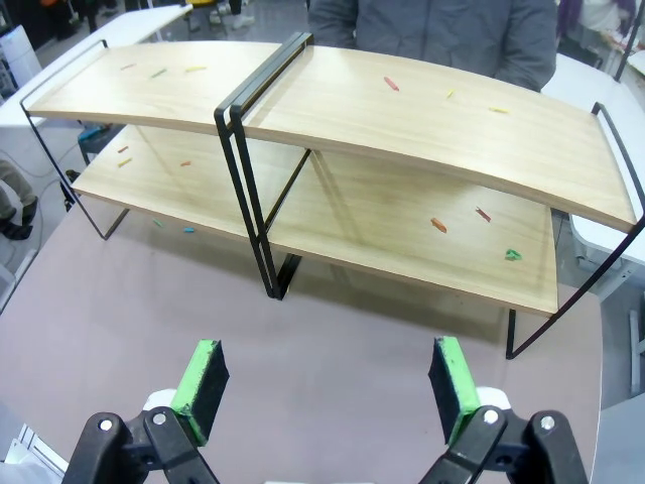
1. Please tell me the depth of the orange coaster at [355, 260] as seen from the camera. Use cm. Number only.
Orange coaster not visible
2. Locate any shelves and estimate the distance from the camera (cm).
[403, 131], 31.3 cm
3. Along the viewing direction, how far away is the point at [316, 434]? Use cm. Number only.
47.6
